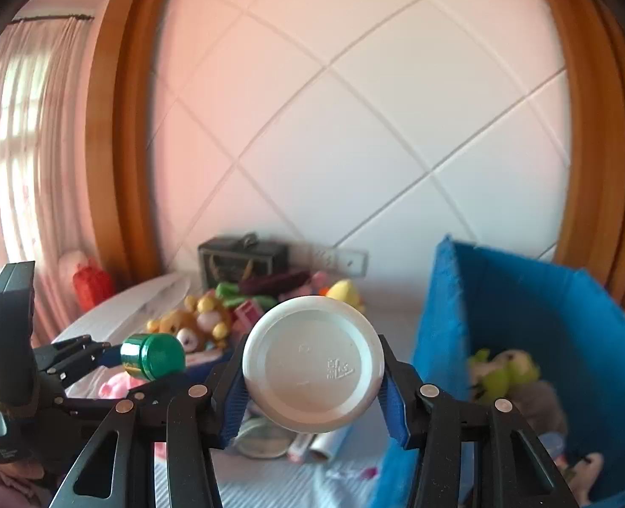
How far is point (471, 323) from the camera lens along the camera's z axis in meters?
0.53

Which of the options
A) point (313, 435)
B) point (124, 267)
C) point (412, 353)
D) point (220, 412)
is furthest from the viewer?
point (124, 267)

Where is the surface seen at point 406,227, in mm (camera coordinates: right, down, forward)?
(265, -76, 702)

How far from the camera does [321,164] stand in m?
0.72

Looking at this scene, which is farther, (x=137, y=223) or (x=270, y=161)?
(x=137, y=223)

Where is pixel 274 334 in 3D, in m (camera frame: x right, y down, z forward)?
(-0.015, 0.031, 0.097)

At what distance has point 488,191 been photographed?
23.08 inches

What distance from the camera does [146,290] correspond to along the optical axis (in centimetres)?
86.3

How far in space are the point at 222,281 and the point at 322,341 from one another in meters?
0.77

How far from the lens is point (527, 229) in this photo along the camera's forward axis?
0.57 metres

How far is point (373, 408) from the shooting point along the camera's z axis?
0.45 meters

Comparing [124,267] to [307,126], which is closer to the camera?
[307,126]

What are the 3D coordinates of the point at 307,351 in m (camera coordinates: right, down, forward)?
(-0.002, 0.036, 0.093)

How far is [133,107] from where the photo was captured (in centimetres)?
71.8

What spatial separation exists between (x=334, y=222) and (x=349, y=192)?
0.329 ft

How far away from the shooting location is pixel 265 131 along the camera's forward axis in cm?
74.0

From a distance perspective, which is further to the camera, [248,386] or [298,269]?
[298,269]

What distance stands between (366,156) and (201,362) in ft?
2.12

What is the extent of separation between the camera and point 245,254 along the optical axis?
751 mm

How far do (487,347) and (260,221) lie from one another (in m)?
0.77

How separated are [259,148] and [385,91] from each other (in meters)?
0.42

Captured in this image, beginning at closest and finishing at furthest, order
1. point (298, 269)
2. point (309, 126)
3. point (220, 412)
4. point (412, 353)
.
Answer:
point (220, 412) < point (412, 353) < point (309, 126) < point (298, 269)

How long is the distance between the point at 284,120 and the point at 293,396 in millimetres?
777
